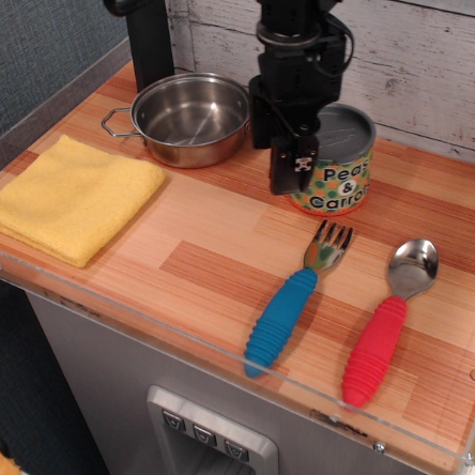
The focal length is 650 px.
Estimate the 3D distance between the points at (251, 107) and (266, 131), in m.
0.023
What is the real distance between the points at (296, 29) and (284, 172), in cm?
9.0
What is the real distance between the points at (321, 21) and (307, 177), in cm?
10.0
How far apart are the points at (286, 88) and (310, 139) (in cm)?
3.6
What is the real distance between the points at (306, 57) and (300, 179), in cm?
8.3
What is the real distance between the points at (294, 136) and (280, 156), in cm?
1.6
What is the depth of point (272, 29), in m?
0.393
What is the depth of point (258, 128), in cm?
48.0
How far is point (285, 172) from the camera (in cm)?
43.3
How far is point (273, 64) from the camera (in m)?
0.402
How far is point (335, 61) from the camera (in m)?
0.408
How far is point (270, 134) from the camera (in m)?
0.486
